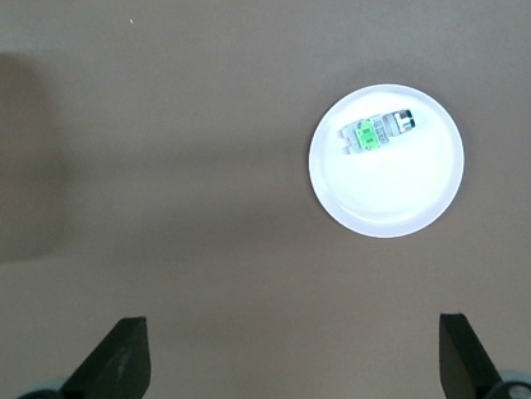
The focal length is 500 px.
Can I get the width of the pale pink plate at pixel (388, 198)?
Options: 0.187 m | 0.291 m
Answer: 0.187 m
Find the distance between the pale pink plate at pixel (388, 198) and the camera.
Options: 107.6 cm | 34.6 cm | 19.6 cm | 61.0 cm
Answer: 61.0 cm
